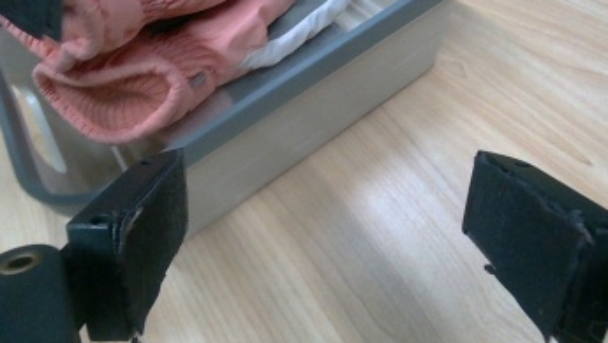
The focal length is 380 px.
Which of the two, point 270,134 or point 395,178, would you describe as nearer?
point 270,134

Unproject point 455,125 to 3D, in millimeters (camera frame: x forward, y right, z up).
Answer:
(251, 98, 30)

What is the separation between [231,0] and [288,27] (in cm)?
4.3

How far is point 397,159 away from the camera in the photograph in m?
0.244

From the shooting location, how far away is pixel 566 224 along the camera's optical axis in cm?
6.9

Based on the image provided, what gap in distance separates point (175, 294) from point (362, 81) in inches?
6.38

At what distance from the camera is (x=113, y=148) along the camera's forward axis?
26.0cm

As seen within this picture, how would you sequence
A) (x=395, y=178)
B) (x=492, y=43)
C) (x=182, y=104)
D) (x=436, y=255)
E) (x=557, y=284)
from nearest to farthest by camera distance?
(x=557, y=284)
(x=182, y=104)
(x=436, y=255)
(x=395, y=178)
(x=492, y=43)

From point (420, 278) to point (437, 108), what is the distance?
0.115 metres

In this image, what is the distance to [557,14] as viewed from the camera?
28.7cm

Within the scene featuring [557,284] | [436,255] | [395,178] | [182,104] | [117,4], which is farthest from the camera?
[395,178]

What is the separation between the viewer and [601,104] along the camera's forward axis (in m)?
0.246

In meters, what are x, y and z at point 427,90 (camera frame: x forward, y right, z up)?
(0.267, 0.085, 0.057)

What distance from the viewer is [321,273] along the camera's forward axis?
215 millimetres

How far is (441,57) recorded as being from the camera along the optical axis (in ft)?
0.920

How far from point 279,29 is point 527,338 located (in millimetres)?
217

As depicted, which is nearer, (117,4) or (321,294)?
(117,4)

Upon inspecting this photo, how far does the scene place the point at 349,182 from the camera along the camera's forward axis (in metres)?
0.240

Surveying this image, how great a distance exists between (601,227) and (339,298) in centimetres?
15.7

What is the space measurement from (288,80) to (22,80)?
0.593ft

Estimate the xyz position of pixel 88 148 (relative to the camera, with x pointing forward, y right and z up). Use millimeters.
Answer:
(245, -142, 15)

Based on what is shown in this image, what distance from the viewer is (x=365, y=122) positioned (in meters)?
0.260

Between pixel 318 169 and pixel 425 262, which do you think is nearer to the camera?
pixel 425 262
